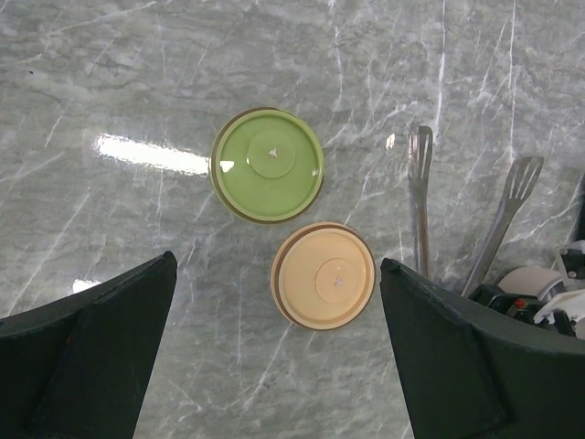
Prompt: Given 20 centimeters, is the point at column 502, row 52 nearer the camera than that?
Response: no

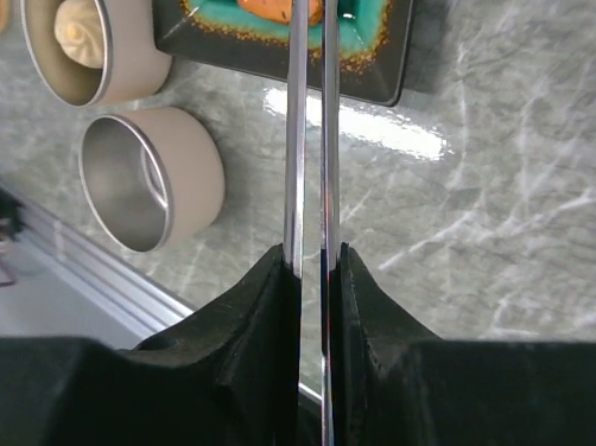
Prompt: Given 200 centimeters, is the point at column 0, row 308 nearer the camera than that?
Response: yes

